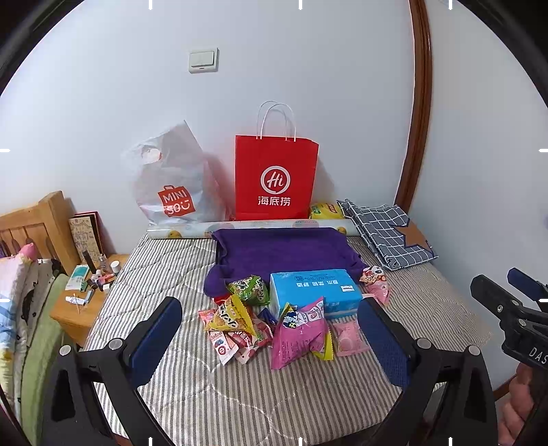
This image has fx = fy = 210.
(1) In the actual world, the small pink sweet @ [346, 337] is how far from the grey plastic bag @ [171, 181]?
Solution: 52.5 cm
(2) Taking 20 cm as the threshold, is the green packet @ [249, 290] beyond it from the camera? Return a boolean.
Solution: True
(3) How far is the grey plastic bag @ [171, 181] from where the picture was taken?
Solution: 48.9 cm
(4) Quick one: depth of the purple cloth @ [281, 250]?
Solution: 54.4 cm
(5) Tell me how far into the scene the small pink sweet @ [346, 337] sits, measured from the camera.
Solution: 29.8 cm
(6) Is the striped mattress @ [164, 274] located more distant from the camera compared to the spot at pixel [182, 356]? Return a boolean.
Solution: True
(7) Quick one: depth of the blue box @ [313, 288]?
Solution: 35.0 cm
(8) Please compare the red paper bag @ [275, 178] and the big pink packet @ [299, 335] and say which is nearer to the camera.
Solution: The big pink packet
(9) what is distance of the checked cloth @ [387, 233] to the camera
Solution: 61.1 cm
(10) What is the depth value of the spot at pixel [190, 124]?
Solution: 54.8 cm
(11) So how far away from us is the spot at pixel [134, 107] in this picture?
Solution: 47.2 cm
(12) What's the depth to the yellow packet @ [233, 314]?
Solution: 27.3 cm
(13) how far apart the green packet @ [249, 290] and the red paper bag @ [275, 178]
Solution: 35.4 cm
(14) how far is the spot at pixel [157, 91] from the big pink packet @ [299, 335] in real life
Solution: 73.2 cm
